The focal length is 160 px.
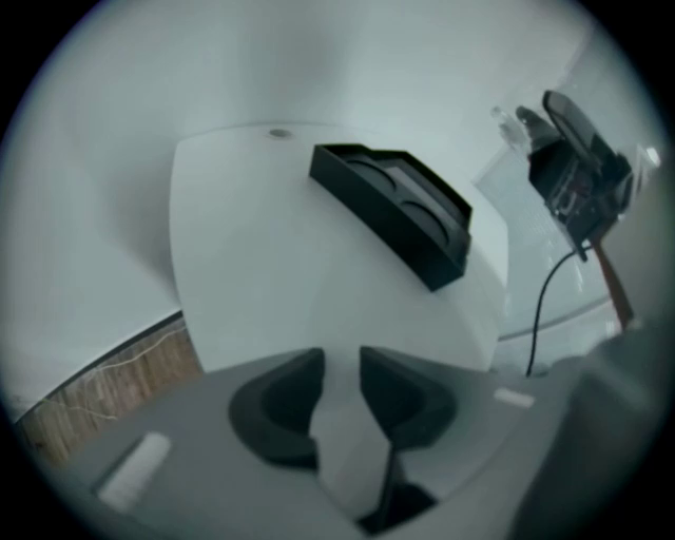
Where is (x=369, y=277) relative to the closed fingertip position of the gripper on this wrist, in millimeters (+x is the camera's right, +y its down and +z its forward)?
(21, -46, 39)

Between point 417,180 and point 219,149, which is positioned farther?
point 417,180

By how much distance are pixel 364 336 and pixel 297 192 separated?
6.81 inches

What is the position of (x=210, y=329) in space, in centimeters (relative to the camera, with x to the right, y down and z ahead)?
(-9.0, 4.1, 8.9)

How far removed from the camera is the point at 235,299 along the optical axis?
104 mm

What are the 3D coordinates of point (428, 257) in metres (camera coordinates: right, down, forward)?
(0.095, -0.013, 0.155)

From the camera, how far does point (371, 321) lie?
0.422 feet

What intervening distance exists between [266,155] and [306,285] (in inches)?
8.73

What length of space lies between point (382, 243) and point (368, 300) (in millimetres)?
74

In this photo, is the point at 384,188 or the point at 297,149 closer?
the point at 384,188

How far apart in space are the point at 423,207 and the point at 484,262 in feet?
0.654

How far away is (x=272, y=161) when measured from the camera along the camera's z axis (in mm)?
197

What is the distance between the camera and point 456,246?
0.594ft

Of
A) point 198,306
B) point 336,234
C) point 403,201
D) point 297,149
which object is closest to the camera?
point 198,306

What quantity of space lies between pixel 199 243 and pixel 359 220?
0.546 ft

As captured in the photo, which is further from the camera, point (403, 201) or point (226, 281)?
point (403, 201)

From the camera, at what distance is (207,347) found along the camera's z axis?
83 millimetres

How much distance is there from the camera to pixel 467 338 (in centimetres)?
15.2

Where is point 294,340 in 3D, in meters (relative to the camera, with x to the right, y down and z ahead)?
(-0.031, 0.050, 0.105)

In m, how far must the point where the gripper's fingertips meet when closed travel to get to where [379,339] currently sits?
0.028

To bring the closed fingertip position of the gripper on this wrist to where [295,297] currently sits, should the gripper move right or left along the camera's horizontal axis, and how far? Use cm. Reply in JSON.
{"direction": "left", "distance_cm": 4.2}

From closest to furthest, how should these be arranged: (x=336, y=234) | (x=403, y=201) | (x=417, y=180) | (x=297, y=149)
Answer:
1. (x=336, y=234)
2. (x=403, y=201)
3. (x=297, y=149)
4. (x=417, y=180)

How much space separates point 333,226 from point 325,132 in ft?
1.063

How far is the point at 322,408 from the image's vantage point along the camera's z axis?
0.285ft

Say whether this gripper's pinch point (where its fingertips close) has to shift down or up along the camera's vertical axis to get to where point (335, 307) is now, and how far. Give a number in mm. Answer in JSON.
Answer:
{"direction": "up", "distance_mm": 23}

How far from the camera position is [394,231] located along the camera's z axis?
0.542 ft

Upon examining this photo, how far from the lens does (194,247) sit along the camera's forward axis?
0.361 feet
